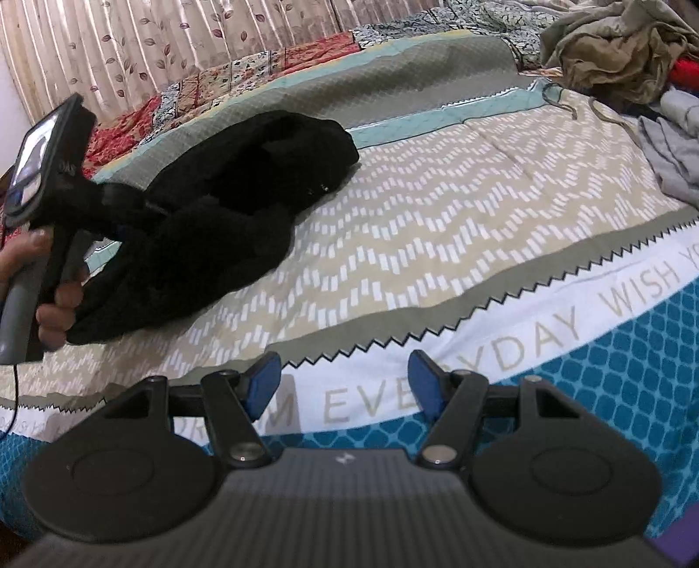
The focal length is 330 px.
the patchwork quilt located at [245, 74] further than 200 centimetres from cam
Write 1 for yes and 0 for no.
0

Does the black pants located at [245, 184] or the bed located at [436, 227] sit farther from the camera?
black pants

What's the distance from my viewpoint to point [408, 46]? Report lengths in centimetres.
41.7

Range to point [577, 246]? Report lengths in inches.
6.2

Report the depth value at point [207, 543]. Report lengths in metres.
0.033

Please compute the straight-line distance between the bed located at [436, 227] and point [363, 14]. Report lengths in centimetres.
114.8

